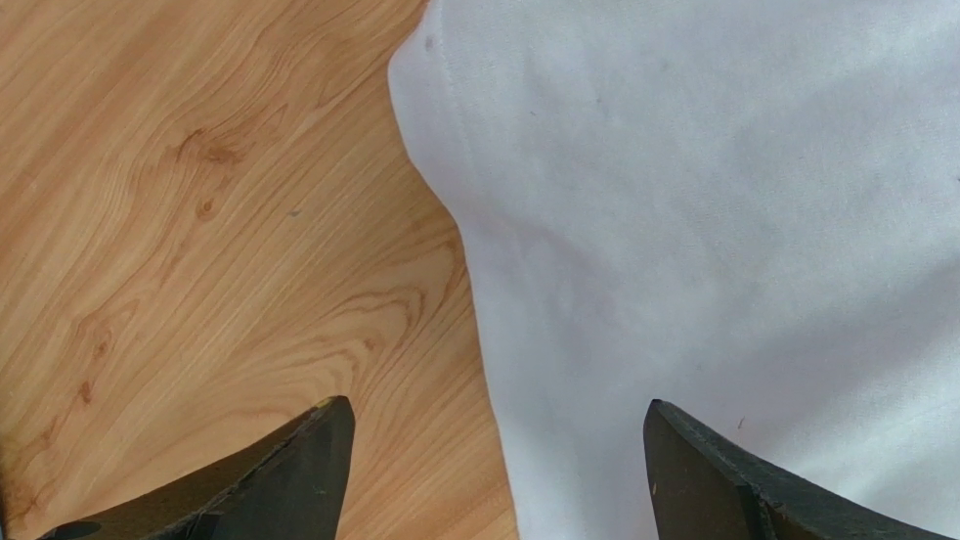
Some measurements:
Distance from the fingertips to the white cloth near (772, 173): 3 inches.
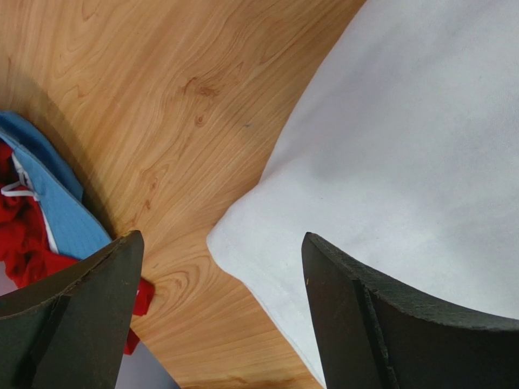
Distance from the fingertips to the white cloth near (415, 170): 4 inches.
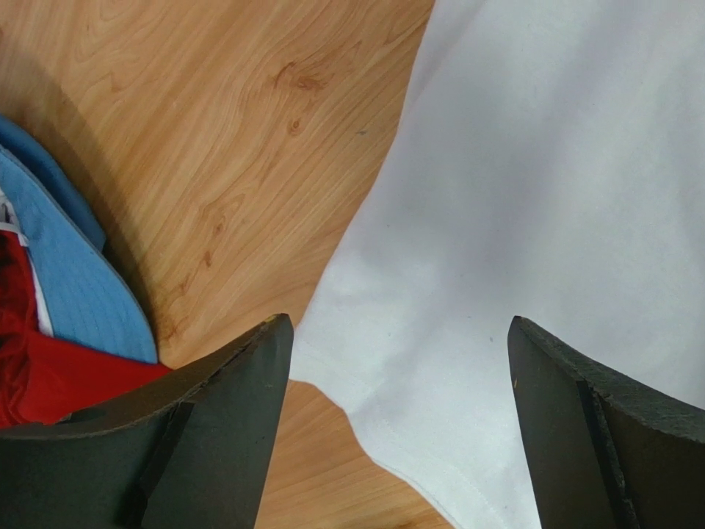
Distance from the fingertips to the red cloth near (31, 375): 10 inches.
